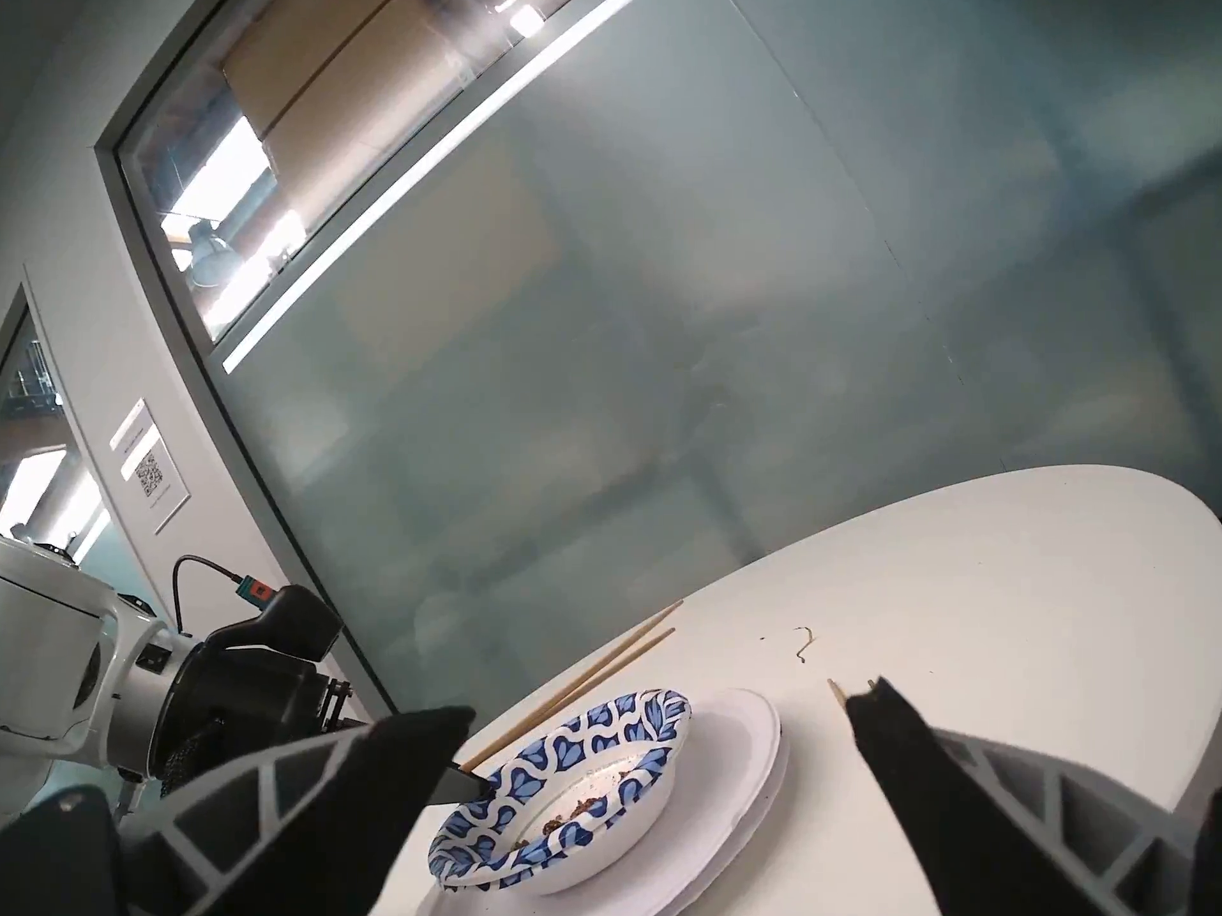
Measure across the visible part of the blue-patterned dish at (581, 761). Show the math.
Physical size ≈ 15.5 cm
Edge pixels: (441, 883), (689, 728)
Size in the image = √((689 - 441)² + (883 - 728)²) = 292 px
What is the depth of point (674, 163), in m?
0.960
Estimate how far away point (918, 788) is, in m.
0.084
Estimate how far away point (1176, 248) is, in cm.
77.1
